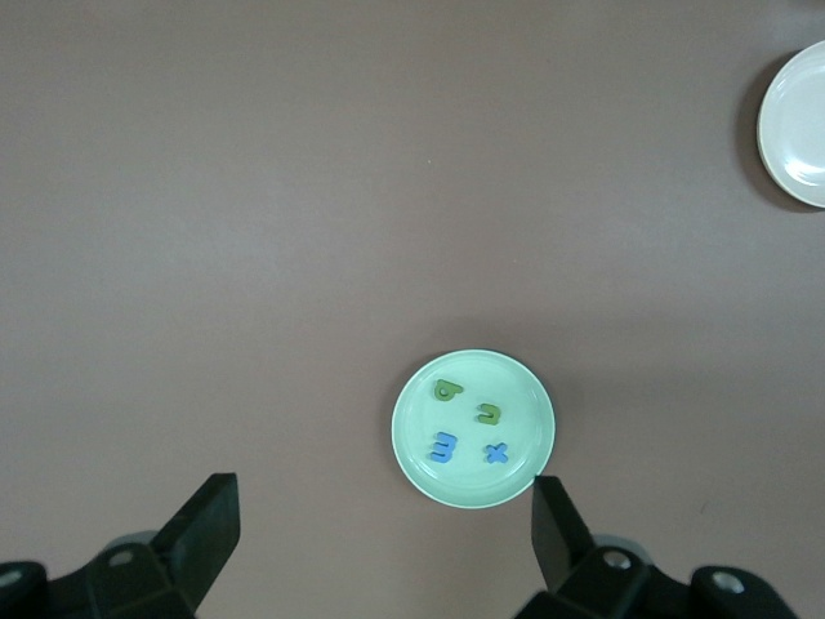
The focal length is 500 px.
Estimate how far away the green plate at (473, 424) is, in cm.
61.5
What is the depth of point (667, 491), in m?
0.65
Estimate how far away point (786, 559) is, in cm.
65.9
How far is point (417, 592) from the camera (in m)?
0.65
